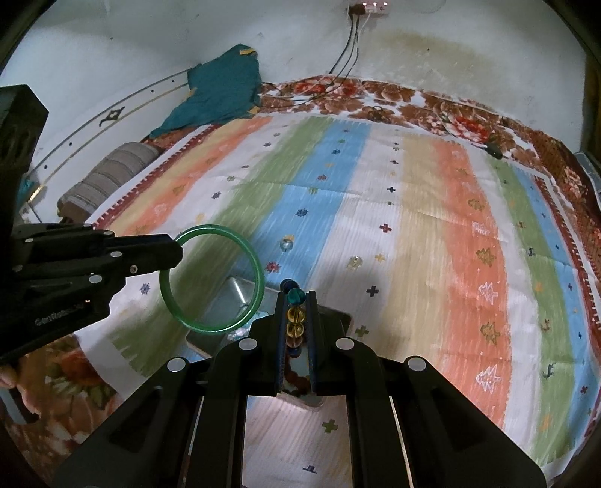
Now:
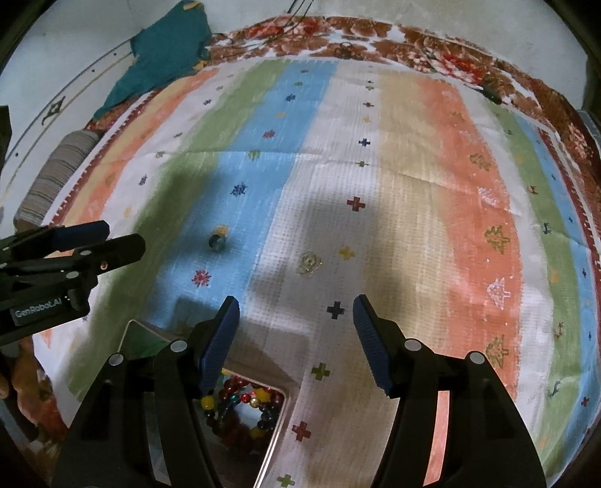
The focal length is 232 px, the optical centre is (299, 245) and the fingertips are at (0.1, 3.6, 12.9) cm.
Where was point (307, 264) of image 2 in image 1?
[352, 263]
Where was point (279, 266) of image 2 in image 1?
[332, 263]
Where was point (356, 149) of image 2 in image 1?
[385, 194]
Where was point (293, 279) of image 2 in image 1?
[343, 271]
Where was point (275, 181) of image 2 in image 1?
[330, 209]
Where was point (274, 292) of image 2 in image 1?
[329, 279]
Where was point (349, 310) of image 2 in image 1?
[381, 291]
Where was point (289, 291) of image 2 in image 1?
[340, 278]
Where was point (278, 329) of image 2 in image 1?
[331, 301]
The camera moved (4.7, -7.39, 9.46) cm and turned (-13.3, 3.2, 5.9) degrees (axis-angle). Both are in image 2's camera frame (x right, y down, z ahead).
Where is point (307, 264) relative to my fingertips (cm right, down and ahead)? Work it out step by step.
Same point in image 1: (352, 263)
Lens distortion: small
Corrected for the turn = (352, 263) rotated by (13.3, -3.2, -5.9) degrees = (338, 204)
Disparity in y = 204 - 264 = -60 px
Pixels from centre = 204 - 245 = -41 px
Depth = (focal length * move down - pixels from centre * move ahead) / disparity = (232 * (-7.39) - (-41) * 9.46) / (-60) = (-1714.48 - (-387.86)) / (-60) = -1326.62 / (-60) = 22.1 cm
Right of the camera = (x - centre x) * depth / focal length = (307 - 299) * 22.1 / 232 = 0.8 cm
Down from the camera = (y - centre y) * depth / focal length = (264 - 245) * 22.1 / 232 = 1.8 cm
Offset = (right, down, depth) - fingertips = (0.8, 1.8, 22.1) - (0.1, 3.6, 12.9) = (0.7, -1.8, 9.2) cm
Between the fingers? no
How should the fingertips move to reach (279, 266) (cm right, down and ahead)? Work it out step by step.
Same point in image 1: (332, 263)
Lens distortion: small
Corrected for the turn = (332, 263) rotated by (13.3, -3.2, -5.9) degrees = (318, 206)
Disparity in y = 206 - 266 = -60 px
Pixels from centre = 206 - 245 = -39 px
Depth = (focal length * move down - pixels from centre * move ahead) / disparity = (232 * (-7.39) - (-39) * 9.46) / (-60) = (-1714.48 - (-368.94)) / (-60) = -1345.54 / (-60) = 22.4 cm
Right of the camera = (x - centre x) * depth / focal length = (279 - 299) * 22.4 / 232 = -1.9 cm
Down from the camera = (y - centre y) * depth / focal length = (266 - 245) * 22.4 / 232 = 2.0 cm
Offset = (right, down, depth) - fingertips = (-1.9, 2.0, 22.4) - (0.1, 3.6, 12.9) = (-2.0, -1.6, 9.5) cm
Between the fingers? no
